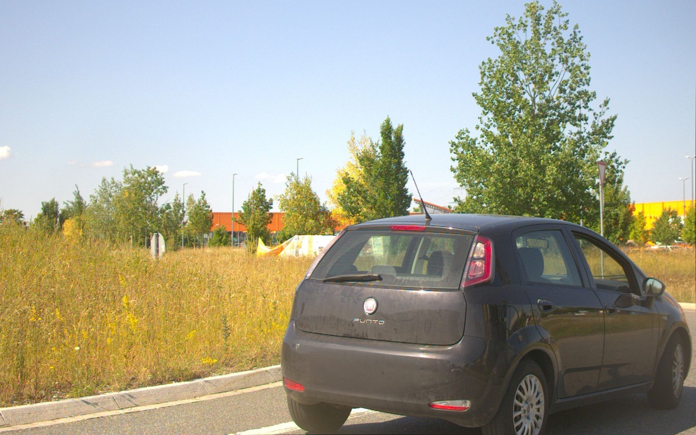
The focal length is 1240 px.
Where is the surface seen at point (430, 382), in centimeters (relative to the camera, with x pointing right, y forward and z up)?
(47, 684, -93)

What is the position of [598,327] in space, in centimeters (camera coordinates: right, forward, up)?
(163, 802, -74)

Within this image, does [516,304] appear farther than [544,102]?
No

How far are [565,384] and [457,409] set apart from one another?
3.84 ft

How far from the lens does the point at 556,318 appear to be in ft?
25.5

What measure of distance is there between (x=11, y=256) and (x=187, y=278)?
7.69ft

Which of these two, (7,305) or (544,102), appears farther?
(544,102)

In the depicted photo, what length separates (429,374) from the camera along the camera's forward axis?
6.87m

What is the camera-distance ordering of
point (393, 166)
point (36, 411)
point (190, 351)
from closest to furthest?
point (36, 411)
point (190, 351)
point (393, 166)

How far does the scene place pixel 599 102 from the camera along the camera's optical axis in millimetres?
49333

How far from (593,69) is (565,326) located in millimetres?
41687

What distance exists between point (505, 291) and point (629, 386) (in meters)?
1.76

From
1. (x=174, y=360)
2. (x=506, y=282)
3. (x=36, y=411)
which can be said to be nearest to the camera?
(x=506, y=282)

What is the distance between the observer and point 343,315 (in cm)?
727

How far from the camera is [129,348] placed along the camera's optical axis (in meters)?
11.3

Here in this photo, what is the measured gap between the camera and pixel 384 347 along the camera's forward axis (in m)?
7.04

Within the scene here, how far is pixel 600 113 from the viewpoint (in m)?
48.7

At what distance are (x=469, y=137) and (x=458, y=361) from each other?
145ft

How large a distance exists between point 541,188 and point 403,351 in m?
41.7

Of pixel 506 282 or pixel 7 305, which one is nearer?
pixel 506 282

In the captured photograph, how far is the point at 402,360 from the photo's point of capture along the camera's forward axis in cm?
692

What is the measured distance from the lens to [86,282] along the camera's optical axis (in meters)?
14.9

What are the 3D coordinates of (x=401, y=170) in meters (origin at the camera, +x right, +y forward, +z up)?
(2.53, 56.34, 1.94)
